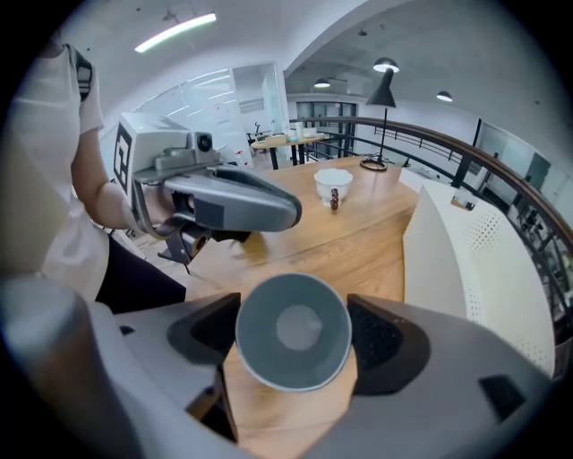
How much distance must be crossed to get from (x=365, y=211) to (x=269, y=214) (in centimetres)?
36.1

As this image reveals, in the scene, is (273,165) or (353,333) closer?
(353,333)

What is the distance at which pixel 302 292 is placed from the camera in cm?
9.2

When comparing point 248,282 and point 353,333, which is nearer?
point 353,333

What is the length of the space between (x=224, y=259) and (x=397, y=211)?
19.94 inches

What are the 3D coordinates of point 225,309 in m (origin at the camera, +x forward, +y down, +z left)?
(0.063, 0.045, 0.037)

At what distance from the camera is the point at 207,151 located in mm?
112

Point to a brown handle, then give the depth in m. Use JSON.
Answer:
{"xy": [335, 203], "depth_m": 0.318}

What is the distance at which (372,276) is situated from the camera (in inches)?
9.12

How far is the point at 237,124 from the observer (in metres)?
2.346

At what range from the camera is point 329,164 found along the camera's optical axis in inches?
25.96

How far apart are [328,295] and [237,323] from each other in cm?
5.9

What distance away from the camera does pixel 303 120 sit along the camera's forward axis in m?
2.186

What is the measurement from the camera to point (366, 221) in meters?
0.336

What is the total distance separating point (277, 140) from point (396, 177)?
1.197m

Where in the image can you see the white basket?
(488, 261)

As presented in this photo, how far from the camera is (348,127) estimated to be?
1.290 metres

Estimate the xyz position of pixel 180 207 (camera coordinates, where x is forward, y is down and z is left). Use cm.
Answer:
(9.2, -1.7, 9.3)

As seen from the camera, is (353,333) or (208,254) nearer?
(353,333)

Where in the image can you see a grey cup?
[291, 324]
